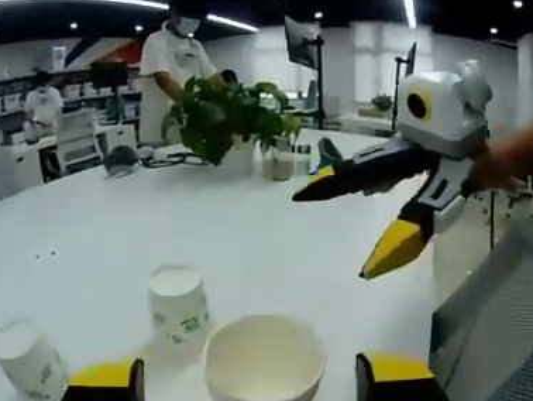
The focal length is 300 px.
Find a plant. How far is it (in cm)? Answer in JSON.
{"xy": [216, 117], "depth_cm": 72.8}
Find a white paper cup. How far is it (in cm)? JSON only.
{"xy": [265, 357], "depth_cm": 17.2}
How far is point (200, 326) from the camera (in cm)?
27.5
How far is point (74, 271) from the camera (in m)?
0.423
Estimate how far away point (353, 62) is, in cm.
491.3
